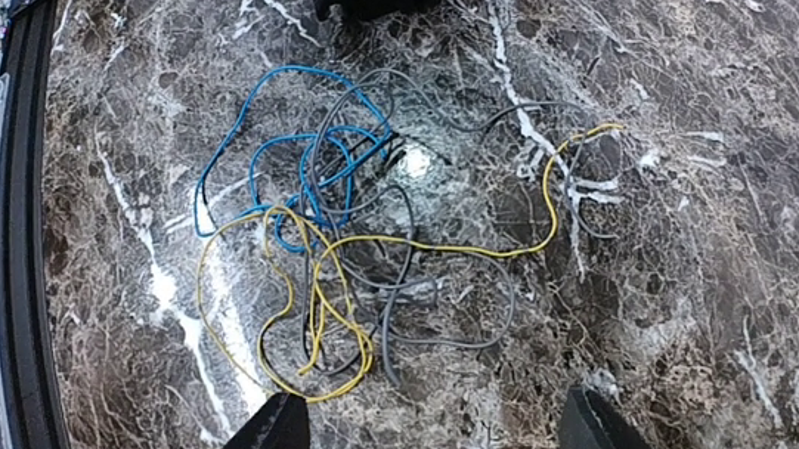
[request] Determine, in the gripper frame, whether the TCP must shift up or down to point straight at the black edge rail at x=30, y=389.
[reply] You'd move down.
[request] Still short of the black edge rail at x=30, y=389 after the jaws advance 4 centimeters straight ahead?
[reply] yes
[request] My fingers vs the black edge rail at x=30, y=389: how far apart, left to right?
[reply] That's 10.2 inches left.
